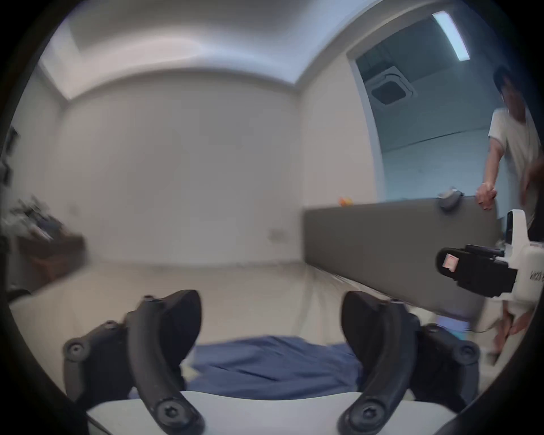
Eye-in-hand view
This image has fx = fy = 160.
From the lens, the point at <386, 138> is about 358.4 centimetres away.
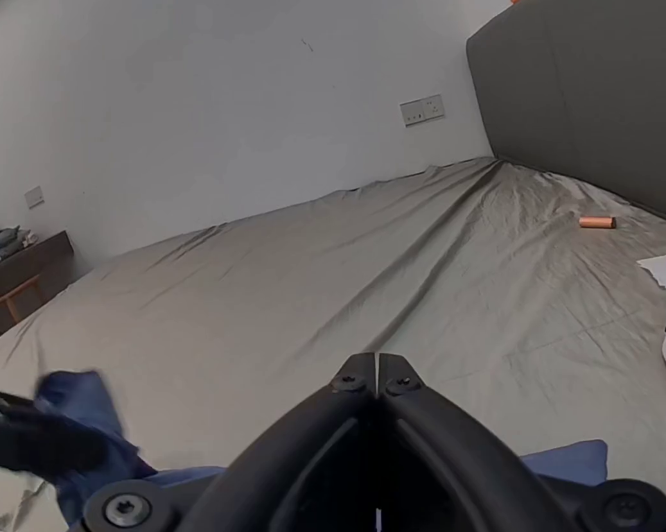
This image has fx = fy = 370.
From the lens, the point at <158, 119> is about 146.4 centimetres away.
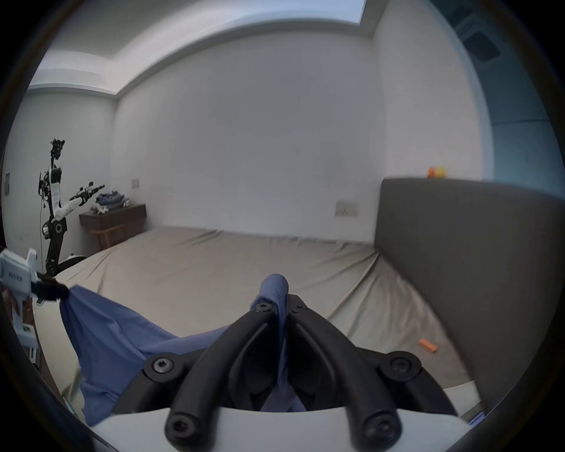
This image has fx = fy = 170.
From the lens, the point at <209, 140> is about 116.3 centimetres away.
